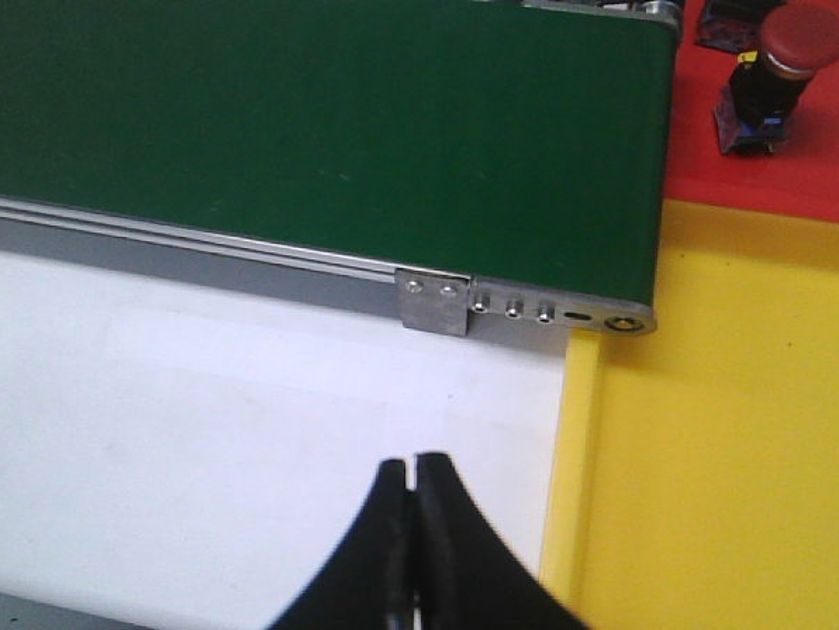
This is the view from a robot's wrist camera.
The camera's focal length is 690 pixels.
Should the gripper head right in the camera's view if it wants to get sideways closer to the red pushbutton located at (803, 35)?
yes
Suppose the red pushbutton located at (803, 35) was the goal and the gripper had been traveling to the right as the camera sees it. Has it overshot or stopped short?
stopped short
